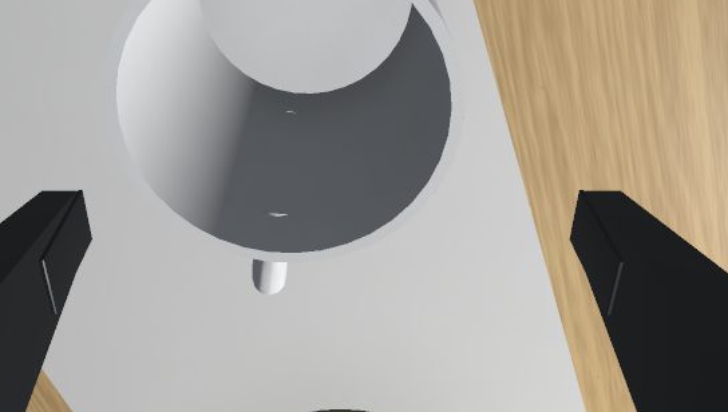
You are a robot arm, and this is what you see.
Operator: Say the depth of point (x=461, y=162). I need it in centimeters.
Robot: 29.5cm.
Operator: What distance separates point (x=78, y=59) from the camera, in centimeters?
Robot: 26.8cm.
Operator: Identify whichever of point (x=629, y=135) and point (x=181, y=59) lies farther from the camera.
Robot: Point (x=629, y=135).
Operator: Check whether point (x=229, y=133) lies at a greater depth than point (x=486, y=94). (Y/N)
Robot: N.
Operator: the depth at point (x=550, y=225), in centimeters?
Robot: 31.2cm.
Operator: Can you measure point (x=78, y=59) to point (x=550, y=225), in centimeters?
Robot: 20.0cm.
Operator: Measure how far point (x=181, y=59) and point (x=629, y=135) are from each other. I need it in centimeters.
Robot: 17.5cm.
